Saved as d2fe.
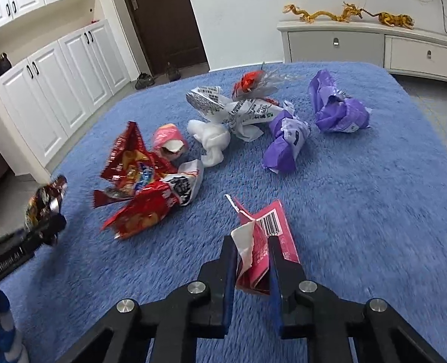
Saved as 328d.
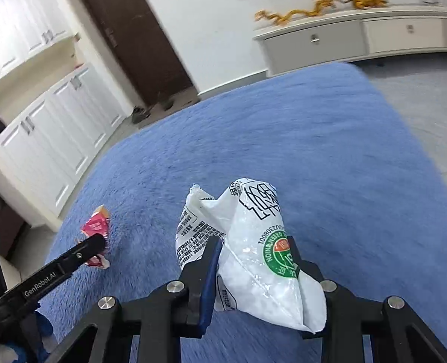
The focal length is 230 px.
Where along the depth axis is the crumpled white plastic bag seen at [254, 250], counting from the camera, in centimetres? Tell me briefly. That's 9.7 centimetres.
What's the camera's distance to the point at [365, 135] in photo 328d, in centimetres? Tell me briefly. 18.9 centimetres, roughly.
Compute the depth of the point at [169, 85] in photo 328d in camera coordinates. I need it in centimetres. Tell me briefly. Roughly 234.3 centimetres.
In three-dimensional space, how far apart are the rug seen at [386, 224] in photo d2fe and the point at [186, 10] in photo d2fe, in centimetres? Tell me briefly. They're about 245.6 centimetres apart.
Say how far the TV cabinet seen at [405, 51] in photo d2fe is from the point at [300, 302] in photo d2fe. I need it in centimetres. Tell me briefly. They're about 155.9 centimetres apart.
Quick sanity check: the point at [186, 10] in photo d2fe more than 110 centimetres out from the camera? yes
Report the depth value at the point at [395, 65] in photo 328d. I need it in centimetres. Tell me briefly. The point at [395, 65] in photo 328d sits about 105.8 centimetres away.
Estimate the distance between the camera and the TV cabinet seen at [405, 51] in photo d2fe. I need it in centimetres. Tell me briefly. Roughly 89.1 centimetres.
